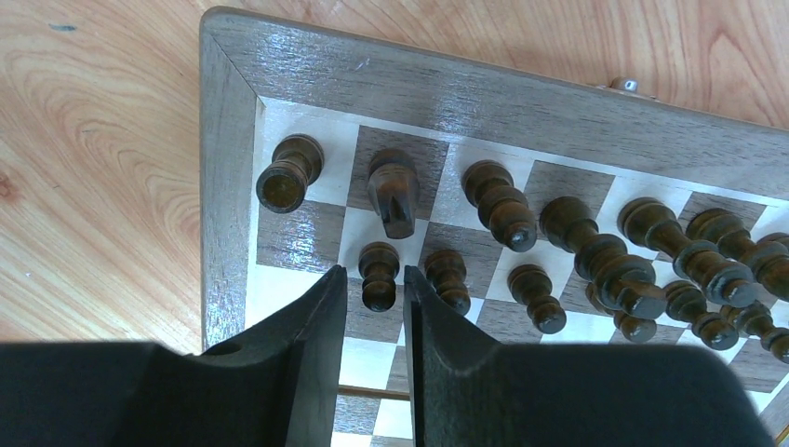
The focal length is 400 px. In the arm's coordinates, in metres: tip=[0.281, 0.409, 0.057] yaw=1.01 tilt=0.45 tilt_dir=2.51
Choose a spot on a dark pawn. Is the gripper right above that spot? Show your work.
Dark pawn: pixel (379, 260)
Where the gripper would land: (375, 273)
Gap right in the image ≈ 0.002 m
Gap up in the image ≈ 0.006 m
Image right, in the arm's axes = (cos(yaw), sin(yaw)) = (cos(1.01), sin(1.01)) = (0.532, 0.847)
Image up, in the arm's axes = (-sin(yaw), cos(yaw)) = (-0.847, 0.532)
Move = gap right * image right + gap up * image up = 0.002 * (0.532, 0.847) + 0.006 * (-0.847, 0.532) = (-0.004, 0.005) m
Goal = tip + move = (0.281, 0.409) + (-0.004, 0.005) = (0.277, 0.414) m
Distance to move = sqrt((-0.004)^2 + 0.005^2) = 0.006 m
Lined up (within 0.02 m)? 0.006 < 0.02, so yes
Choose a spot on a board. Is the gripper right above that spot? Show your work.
Board: pixel (593, 144)
Where the gripper would land: (375, 273)
Gap right in the image ≈ 0.075 m
Gap up in the image ≈ 0.047 m
Image right, in the arm's axes = (cos(yaw), sin(yaw)) = (cos(1.01), sin(1.01)) = (0.532, 0.847)
Image up, in the arm's axes = (-sin(yaw), cos(yaw)) = (-0.847, 0.532)
Move = gap right * image right + gap up * image up = 0.075 * (0.532, 0.847) + 0.047 * (-0.847, 0.532) = (0.000, 0.089) m
Goal = tip + move = (0.281, 0.409) + (0.000, 0.089) = (0.281, 0.498) m
Distance to move = sqrt(0.000^2 + 0.089^2) = 0.089 m
Lined up (within 0.02 m)? 0.089 >= 0.02, so no
